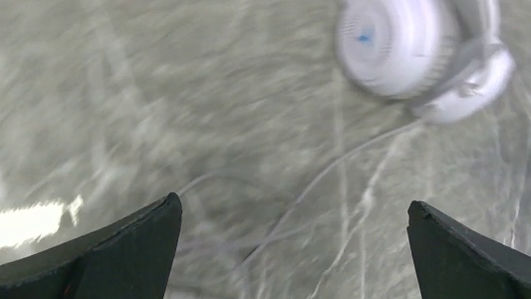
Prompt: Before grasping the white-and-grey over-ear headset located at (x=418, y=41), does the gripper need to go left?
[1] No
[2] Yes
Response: 1

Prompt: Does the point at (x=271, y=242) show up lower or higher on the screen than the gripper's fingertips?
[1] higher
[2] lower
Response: 2

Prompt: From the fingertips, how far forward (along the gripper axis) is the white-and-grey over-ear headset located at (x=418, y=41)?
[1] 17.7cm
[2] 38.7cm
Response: 1

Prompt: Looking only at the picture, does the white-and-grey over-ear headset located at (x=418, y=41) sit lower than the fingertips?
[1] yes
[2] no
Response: 2

